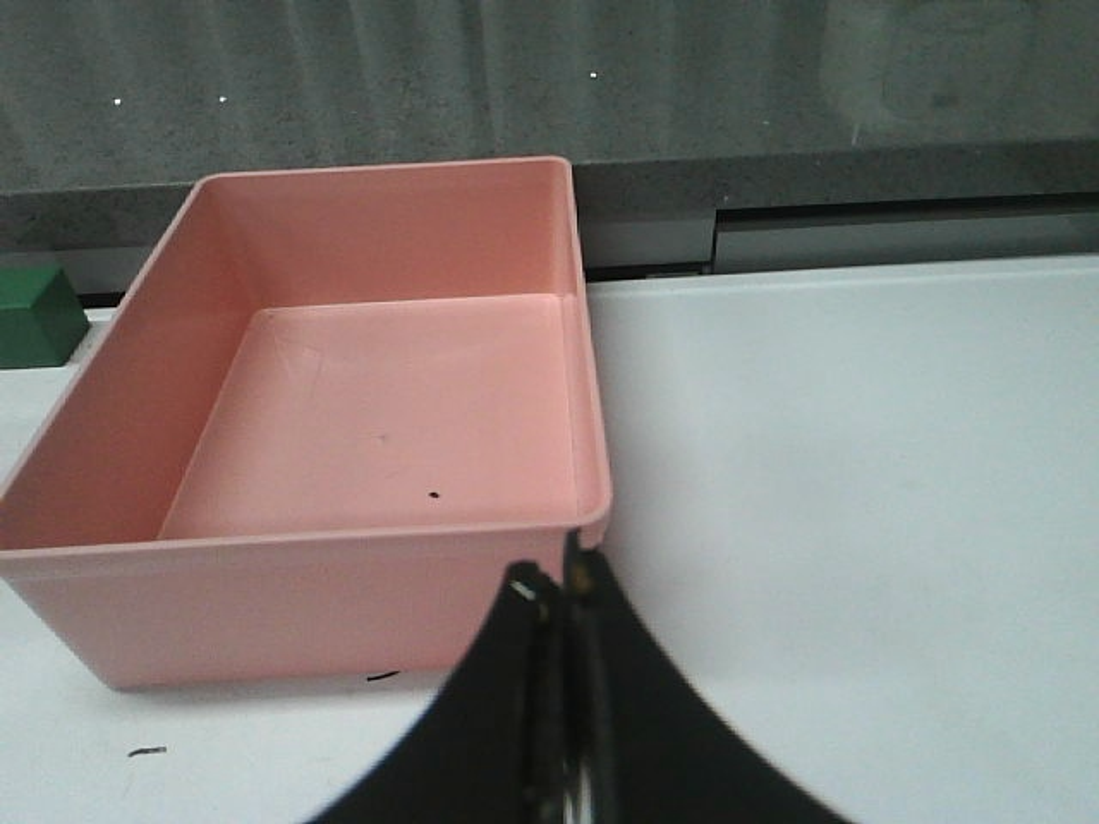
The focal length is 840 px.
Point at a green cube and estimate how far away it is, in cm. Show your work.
Pixel: (43, 321)
Edges: (44, 266), (44, 366)
Apparent span = 366 - 266 = 100 px
Actual span ≈ 6.7 cm
Distance = focal length * actual span / apparent span = 840 * 6.7 / 100 = 56.3 cm
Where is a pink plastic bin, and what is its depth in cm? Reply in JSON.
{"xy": [330, 416], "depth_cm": 50.6}
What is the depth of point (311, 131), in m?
0.609
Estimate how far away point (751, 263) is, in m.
0.626
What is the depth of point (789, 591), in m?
0.403
